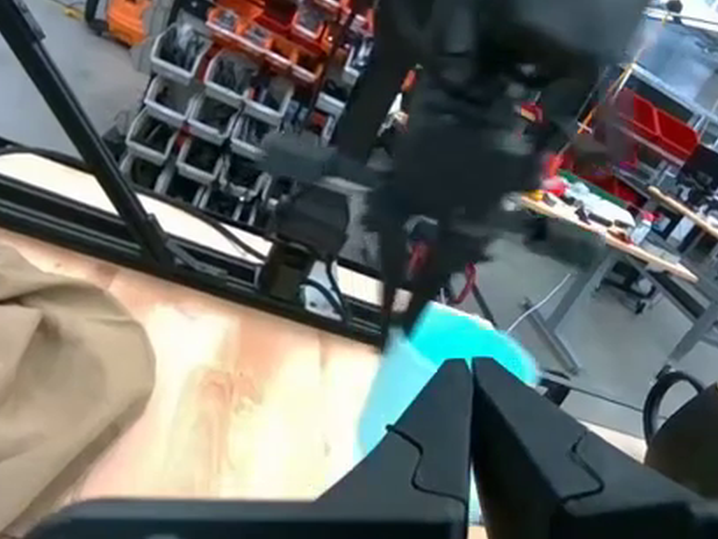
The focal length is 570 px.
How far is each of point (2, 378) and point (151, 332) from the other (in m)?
0.161

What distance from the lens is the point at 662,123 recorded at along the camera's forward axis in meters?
4.523

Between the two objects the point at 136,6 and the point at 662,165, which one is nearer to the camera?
the point at 136,6

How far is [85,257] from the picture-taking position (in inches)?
24.79

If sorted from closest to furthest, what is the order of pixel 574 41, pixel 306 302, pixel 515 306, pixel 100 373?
pixel 574 41 < pixel 100 373 < pixel 306 302 < pixel 515 306

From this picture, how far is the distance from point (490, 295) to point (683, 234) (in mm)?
1786

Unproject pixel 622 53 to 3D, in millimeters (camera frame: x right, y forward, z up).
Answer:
(104, 216, 86)

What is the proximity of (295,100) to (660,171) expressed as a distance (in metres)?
3.560

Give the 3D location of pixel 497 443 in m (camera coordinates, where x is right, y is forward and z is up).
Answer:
(0.020, 0.079, -0.025)

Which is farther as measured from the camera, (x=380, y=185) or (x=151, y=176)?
(x=151, y=176)

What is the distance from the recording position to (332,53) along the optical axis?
6.878 ft

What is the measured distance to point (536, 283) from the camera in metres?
3.802

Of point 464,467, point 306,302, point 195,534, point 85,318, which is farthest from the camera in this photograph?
point 306,302

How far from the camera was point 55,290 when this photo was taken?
20.49 inches

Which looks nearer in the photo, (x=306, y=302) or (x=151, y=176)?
(x=306, y=302)

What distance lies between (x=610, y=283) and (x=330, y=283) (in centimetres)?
425.0

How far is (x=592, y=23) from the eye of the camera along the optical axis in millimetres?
212

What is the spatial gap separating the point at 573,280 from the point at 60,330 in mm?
3097

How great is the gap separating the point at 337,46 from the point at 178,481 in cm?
191.0

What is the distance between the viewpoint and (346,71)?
2108mm

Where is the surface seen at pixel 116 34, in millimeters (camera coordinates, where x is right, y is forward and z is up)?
(-1561, 3853, 1527)

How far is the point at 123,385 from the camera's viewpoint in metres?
0.459

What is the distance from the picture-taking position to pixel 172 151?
2.170 m
